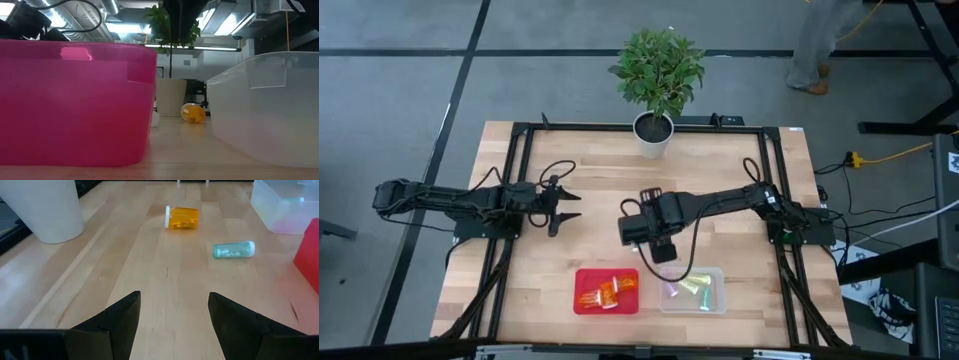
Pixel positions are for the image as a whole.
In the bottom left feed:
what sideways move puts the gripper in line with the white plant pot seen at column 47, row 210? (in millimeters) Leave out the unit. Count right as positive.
-209
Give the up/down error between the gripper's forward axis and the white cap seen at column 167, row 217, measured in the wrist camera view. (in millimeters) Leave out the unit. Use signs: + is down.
-46
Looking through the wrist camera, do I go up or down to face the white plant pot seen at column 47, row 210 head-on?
up
